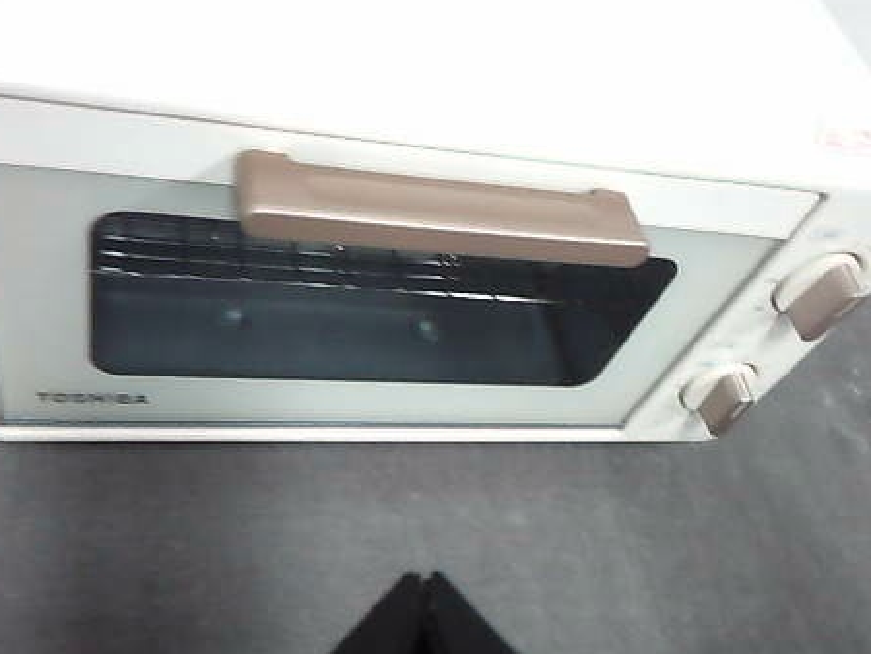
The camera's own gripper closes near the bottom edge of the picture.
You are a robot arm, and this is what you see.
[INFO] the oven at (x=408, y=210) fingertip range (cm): 18
